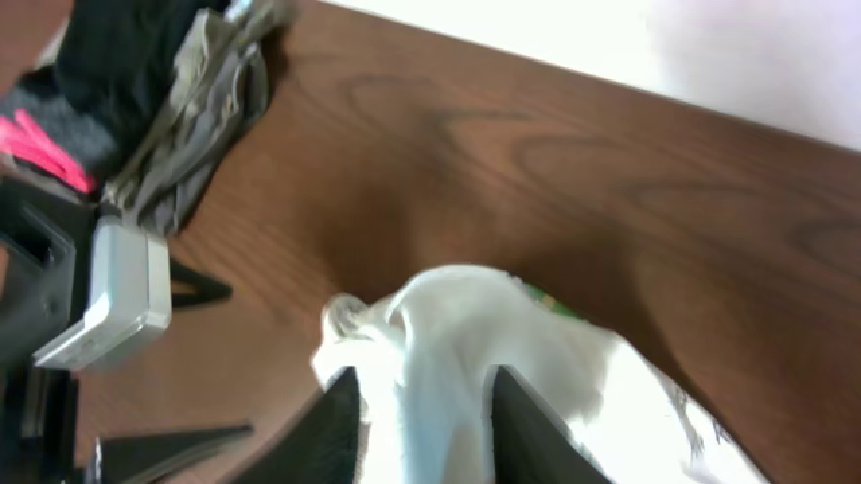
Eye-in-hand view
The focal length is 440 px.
Determine if the end effector, advanced 0.8 metres along its pointing direction, would still be short of the grey garment at (178, 176). Format: JSON
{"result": false}
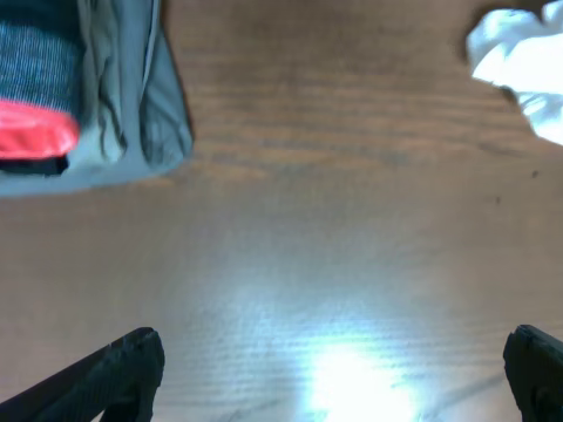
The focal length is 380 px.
Determine if the end effector, advanced 0.42 metres along its pointing direction, would still be short of the grey garment at (157, 138). Format: JSON
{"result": false}
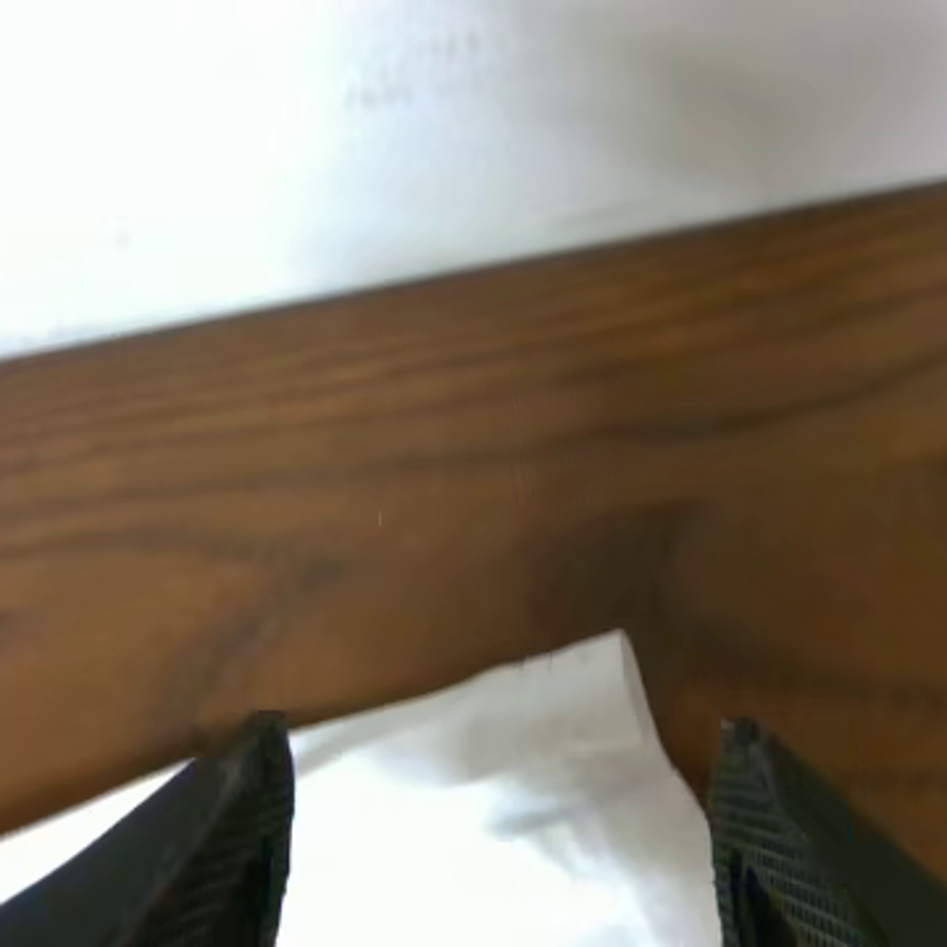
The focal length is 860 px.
Determine if the end effector, advanced 0.1 metres along its pointing direction, would still be short of the white fabric at (501, 827). Format: JSON
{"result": false}
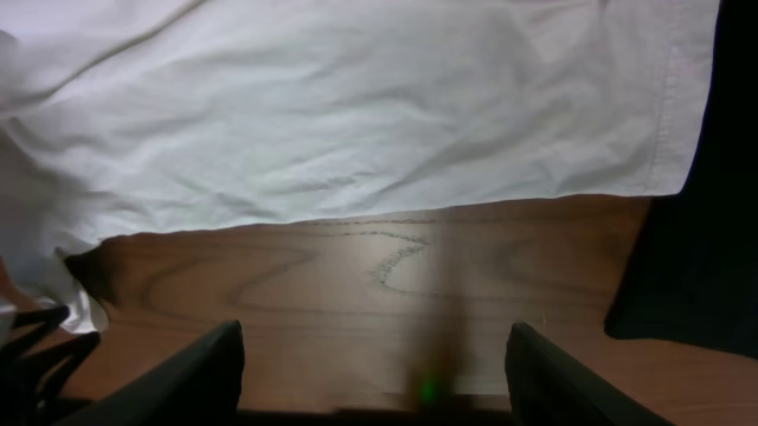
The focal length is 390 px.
Determine if the end effector, advanced 0.5 metres along its pointing direction, would still be short of the white cloth at (222, 113). Format: JSON
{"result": false}
